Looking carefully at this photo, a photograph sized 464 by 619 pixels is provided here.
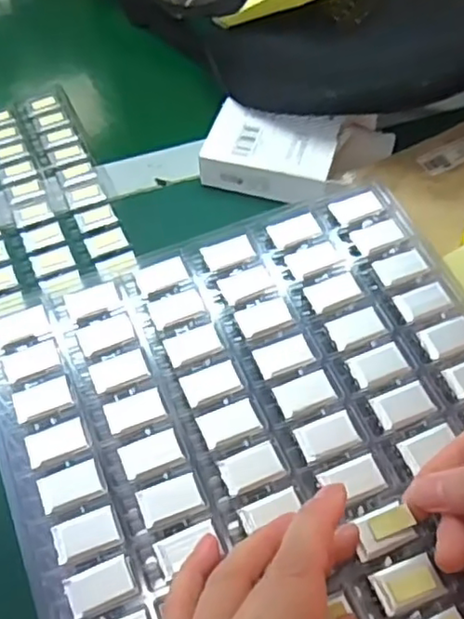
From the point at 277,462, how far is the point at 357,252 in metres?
0.14

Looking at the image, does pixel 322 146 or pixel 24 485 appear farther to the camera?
pixel 322 146

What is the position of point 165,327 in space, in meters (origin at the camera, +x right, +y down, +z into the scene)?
(-0.038, 0.013, 0.348)

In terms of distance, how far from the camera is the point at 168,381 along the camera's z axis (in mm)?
330

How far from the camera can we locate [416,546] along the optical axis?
0.27 metres

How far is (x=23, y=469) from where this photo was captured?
0.990ft

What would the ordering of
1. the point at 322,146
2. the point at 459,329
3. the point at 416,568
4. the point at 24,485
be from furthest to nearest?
the point at 322,146, the point at 459,329, the point at 24,485, the point at 416,568

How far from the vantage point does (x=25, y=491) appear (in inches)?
11.52

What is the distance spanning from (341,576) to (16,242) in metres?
0.34

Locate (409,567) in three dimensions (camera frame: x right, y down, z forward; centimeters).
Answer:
(8.1, 11.9, 26.6)

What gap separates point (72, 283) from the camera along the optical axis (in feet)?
1.48

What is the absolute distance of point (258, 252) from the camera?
37.7 cm

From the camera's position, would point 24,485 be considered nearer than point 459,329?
Yes

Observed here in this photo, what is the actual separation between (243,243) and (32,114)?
28.5cm

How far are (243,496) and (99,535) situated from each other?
2.81 inches

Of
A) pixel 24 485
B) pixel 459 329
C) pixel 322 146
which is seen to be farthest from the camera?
pixel 322 146

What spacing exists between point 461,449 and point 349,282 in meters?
0.12

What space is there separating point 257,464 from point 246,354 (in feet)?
0.21

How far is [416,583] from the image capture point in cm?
26.2

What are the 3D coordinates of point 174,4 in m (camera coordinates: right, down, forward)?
(-0.055, -0.283, 0.639)

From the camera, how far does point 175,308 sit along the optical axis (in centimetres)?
35.5

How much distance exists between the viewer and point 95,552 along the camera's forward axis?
0.28 meters
